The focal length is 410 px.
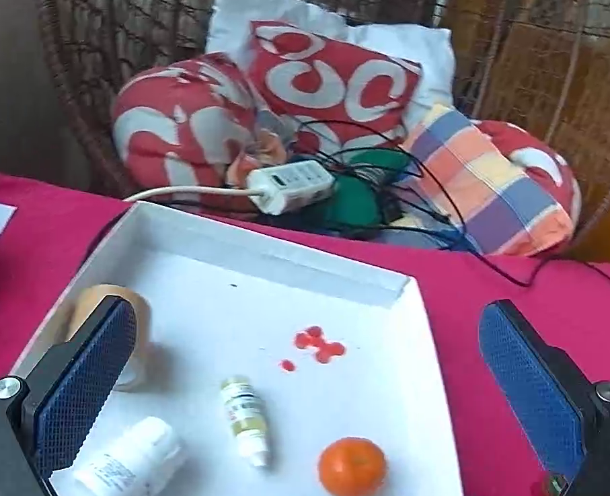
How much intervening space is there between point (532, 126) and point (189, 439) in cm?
82.6

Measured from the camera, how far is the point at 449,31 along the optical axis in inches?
33.72

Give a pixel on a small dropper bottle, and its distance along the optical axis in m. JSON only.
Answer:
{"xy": [246, 415], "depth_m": 0.230}

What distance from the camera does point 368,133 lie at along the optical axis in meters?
0.78

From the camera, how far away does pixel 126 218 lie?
0.30m

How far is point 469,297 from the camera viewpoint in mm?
423

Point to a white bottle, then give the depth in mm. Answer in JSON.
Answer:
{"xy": [130, 470], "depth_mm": 164}

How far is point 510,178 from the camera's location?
561 millimetres

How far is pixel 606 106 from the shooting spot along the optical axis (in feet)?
1.94

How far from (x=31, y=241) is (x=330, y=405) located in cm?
27.2

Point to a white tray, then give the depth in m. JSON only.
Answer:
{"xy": [399, 288], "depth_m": 0.362}

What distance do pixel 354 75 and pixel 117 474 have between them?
0.79 metres

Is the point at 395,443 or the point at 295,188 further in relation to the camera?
the point at 295,188

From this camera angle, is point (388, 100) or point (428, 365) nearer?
point (428, 365)

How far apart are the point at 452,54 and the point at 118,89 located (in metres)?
0.74

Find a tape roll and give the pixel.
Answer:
[140, 308]

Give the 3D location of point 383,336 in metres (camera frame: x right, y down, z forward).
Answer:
(0.066, 0.076, 0.346)

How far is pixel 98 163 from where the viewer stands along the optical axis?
376mm

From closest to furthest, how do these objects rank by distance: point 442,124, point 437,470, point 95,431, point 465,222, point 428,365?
point 95,431 < point 437,470 < point 428,365 < point 465,222 < point 442,124

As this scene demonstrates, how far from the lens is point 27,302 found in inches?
9.96

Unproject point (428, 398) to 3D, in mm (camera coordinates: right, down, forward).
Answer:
(85, 108, 269)
